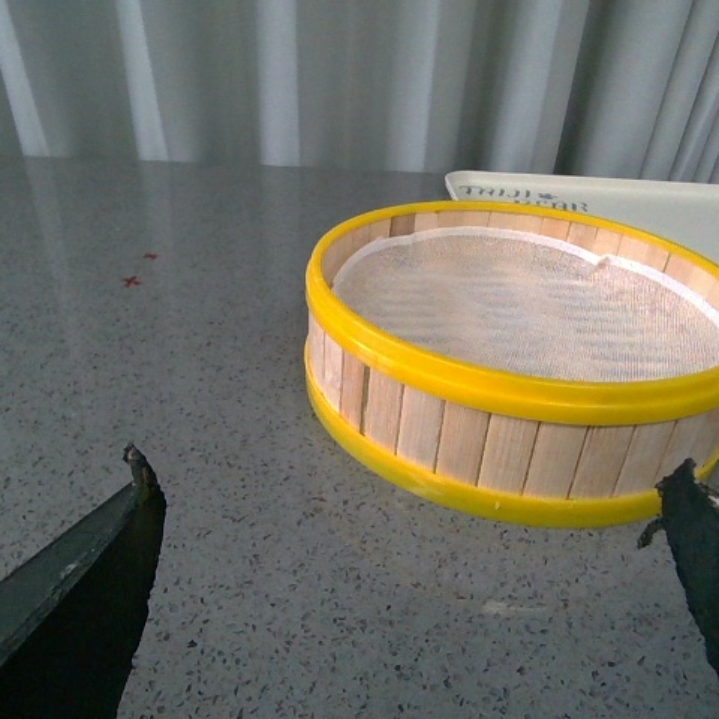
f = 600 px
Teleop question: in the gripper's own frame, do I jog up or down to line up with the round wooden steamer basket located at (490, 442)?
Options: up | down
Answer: down
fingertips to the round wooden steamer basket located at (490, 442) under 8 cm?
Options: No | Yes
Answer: No
